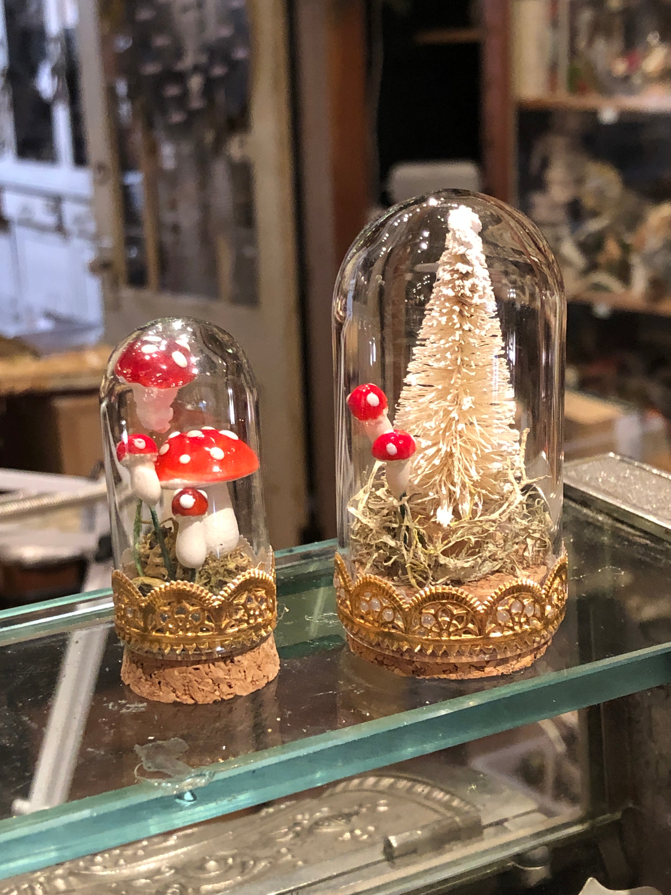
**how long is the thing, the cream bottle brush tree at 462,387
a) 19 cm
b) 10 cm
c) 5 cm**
c

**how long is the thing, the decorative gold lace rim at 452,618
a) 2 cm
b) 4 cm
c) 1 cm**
b

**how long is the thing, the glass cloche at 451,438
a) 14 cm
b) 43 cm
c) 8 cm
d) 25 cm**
c

